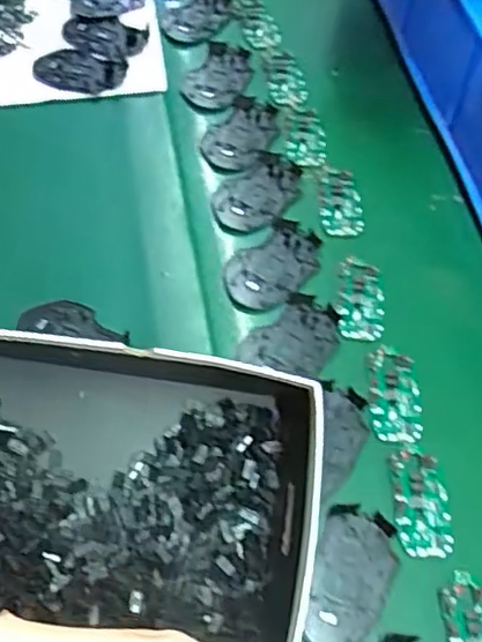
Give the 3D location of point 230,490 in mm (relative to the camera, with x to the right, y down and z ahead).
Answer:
(-9, 129, 493)

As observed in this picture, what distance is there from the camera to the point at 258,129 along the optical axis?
2.679 feet

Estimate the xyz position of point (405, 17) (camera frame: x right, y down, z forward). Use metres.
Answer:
(0.192, -0.354, 0.856)

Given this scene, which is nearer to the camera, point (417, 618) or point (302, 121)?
point (417, 618)

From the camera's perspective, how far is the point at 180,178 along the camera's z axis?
0.76 metres

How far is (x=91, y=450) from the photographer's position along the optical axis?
48.7 cm

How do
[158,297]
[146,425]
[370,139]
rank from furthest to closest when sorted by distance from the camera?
1. [370,139]
2. [158,297]
3. [146,425]

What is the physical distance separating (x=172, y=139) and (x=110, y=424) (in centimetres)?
42.3

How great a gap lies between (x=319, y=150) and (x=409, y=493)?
16.28 inches

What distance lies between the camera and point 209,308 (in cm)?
67.0

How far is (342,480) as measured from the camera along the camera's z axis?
0.56 meters

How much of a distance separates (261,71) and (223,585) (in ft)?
2.06

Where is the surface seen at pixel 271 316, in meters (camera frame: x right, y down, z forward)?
(0.028, 0.000, 0.664)

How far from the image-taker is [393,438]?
0.59m

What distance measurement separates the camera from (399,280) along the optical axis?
72.7 cm

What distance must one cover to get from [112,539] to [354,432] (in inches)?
9.37

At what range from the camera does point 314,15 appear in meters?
1.09

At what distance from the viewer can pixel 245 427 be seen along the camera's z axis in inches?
19.90

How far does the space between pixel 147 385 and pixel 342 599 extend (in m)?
0.23

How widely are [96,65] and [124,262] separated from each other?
0.29 metres

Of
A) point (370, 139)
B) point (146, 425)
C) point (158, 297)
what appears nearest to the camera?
point (146, 425)
